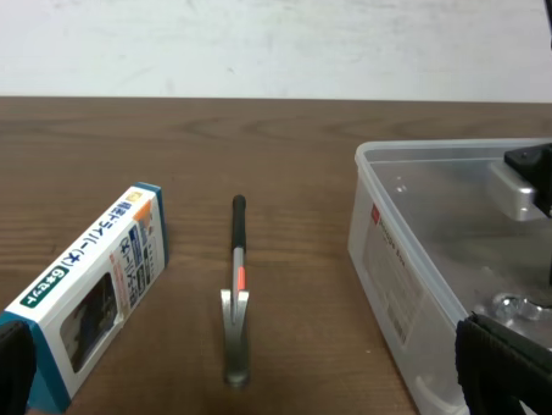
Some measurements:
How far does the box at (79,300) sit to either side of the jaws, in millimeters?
99 mm to the left.
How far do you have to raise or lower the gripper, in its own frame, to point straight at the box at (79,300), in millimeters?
75 mm down.
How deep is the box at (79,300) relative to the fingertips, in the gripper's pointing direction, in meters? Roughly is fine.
0.10 m.
